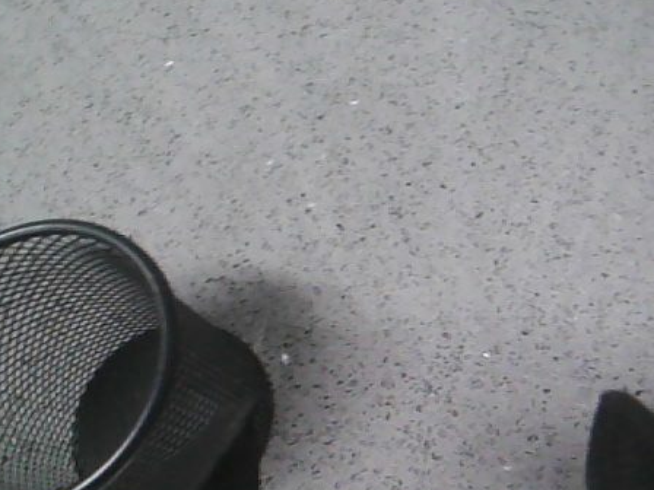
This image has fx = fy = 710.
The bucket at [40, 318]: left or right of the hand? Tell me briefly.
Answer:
Measured against the claw, the bucket at [40, 318] lies left.
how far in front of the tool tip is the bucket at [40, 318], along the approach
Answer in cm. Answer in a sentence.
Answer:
To be level with the bucket at [40, 318], the gripper must still advance 13.8 centimeters.
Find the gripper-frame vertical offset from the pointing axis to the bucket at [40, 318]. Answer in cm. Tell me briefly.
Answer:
The gripper should go 4.1 centimeters down.
